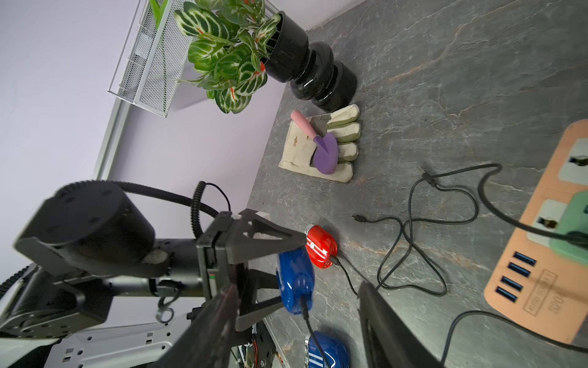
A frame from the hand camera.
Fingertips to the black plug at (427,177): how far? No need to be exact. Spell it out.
Twenty-four centimetres.

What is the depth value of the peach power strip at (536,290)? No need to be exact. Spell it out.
Sixteen centimetres.

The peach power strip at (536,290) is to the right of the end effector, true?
Yep.

